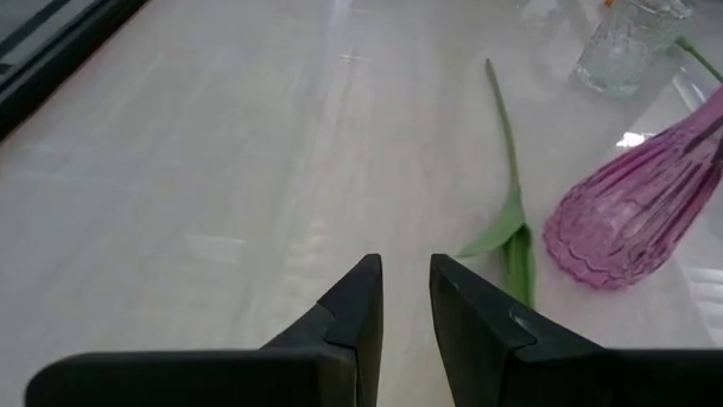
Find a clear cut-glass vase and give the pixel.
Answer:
(629, 37)

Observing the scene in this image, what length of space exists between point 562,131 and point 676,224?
16.3 centimetres

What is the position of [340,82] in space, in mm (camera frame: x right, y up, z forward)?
(-20, 112, 358)

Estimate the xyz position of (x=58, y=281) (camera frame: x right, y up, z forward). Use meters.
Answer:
(-0.176, -0.046, 0.225)

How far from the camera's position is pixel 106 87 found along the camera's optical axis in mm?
329

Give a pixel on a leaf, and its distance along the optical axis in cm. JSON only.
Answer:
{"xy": [506, 227], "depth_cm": 23.8}

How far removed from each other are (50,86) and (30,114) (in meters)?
0.032

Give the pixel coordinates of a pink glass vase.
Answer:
(640, 215)

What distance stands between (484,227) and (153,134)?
0.260 metres

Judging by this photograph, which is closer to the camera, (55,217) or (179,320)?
(179,320)

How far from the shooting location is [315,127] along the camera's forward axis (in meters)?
0.319

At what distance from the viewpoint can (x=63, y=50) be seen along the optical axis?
33.3cm

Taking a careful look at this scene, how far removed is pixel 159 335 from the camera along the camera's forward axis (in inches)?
8.31

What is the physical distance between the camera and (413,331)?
0.730ft

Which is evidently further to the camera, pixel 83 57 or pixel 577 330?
pixel 83 57

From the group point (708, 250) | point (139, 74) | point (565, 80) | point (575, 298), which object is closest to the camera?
point (575, 298)

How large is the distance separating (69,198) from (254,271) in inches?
5.48

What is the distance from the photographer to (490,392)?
6.4cm

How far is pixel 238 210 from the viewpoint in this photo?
264mm

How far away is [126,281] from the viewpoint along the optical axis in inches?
8.98
